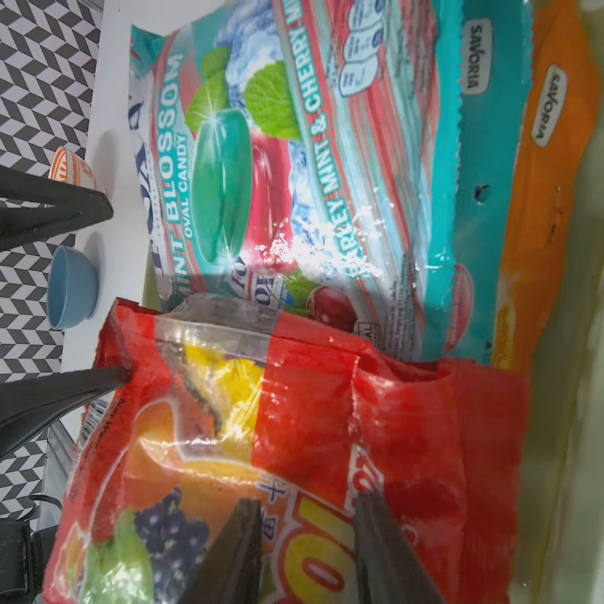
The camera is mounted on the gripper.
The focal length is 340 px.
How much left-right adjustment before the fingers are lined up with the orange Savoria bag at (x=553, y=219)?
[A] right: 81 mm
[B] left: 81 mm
A
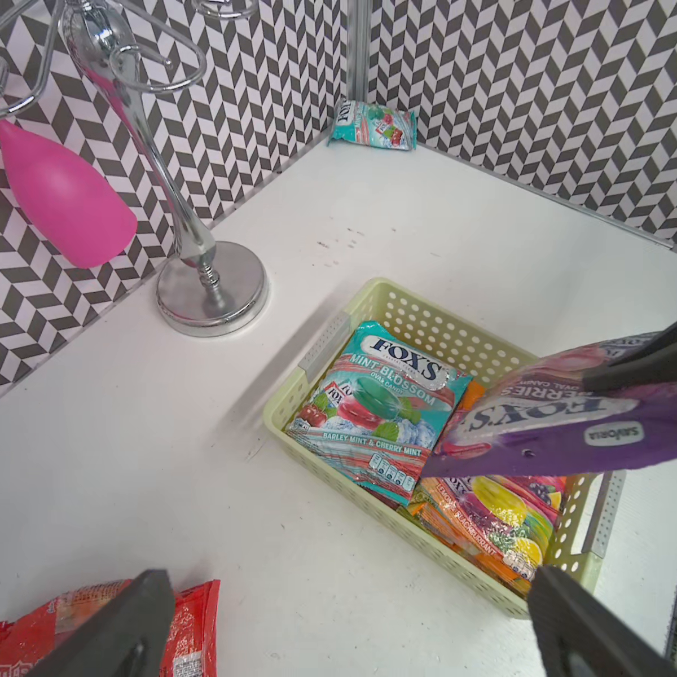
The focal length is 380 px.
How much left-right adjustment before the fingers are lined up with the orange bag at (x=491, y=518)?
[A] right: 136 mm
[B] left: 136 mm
A
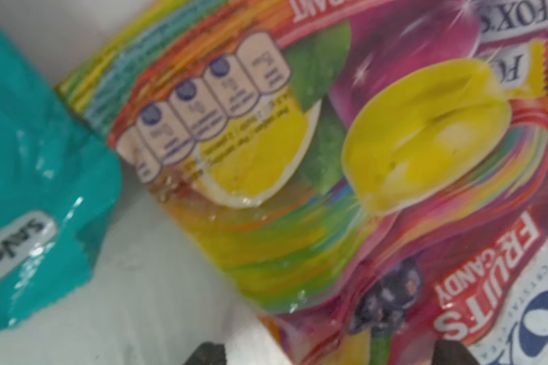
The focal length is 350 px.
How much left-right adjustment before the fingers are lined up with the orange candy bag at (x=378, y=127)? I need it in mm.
right: 14 mm
